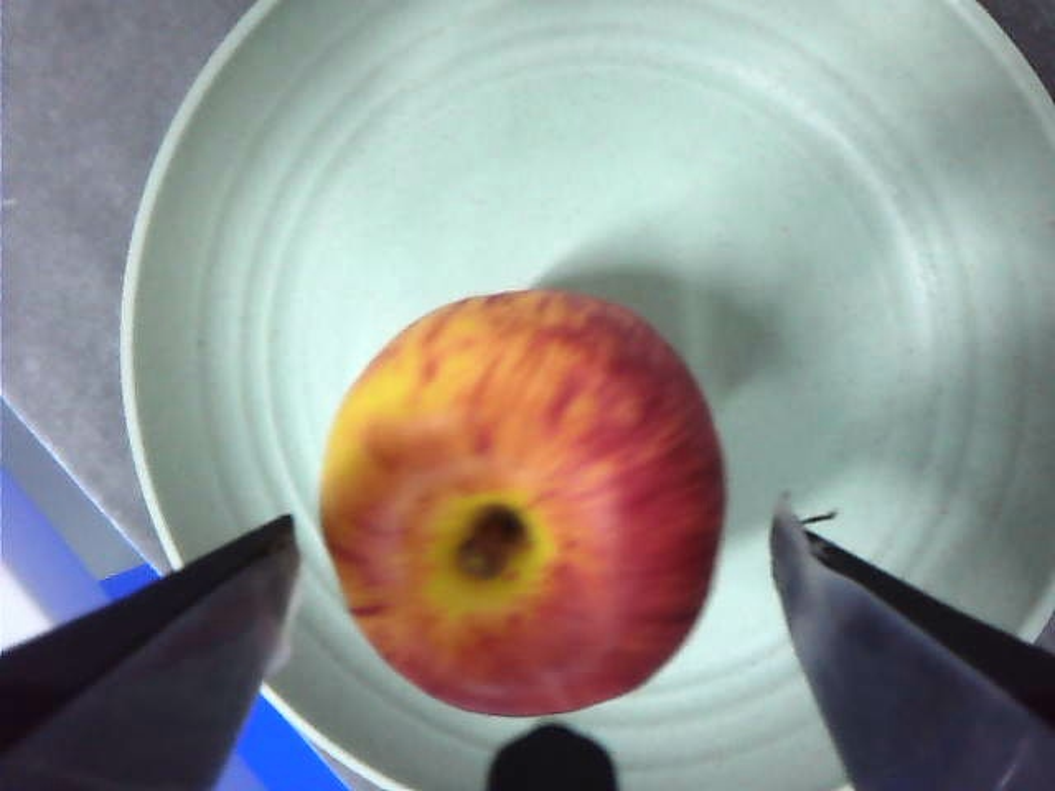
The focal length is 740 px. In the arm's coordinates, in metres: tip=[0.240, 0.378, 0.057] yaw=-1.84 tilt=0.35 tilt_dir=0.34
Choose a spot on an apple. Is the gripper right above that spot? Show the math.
Apple: pixel (525, 505)
Spot straight below the gripper: (540, 536)
Offset right in the image: about 0.002 m
Offset up in the image: about 0.011 m
Image right, in the arm's axes = (cos(yaw), sin(yaw)) = (cos(-1.84), sin(-1.84)) = (-0.266, -0.964)
Image up, in the arm's axes = (-sin(yaw), cos(yaw)) = (0.964, -0.266)
Move = offset right * image right + offset up * image up = 0.002 * (-0.266, -0.964) + 0.011 * (0.964, -0.266) = (0.010, -0.005) m
Target = tip + move = (0.240, 0.378) + (0.010, -0.005) = (0.250, 0.373) m
Length of the move = sqrt(0.010^2 + (-0.005)^2) = 0.011 m
Lined up (within 0.02 m)? 0.011 < 0.02, so yes
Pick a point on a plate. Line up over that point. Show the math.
Plate: pixel (661, 200)
Spot straight below the gripper: (540, 536)
Offset right in the image: about 0.018 m
Offset up in the image: about 0.065 m
Image right, in the arm's axes = (cos(yaw), sin(yaw)) = (cos(-1.84), sin(-1.84)) = (-0.266, -0.964)
Image up, in the arm's axes = (-sin(yaw), cos(yaw)) = (0.964, -0.266)
Move = offset right * image right + offset up * image up = 0.018 * (-0.266, -0.964) + 0.065 * (0.964, -0.266) = (0.058, -0.035) m
Target = tip + move = (0.240, 0.378) + (0.058, -0.035) = (0.298, 0.343) m
Length of the move = sqrt(0.058^2 + (-0.035)^2) = 0.068 m
Lined up before moving (within 0.02 m)? 0.068 >= 0.02, so no
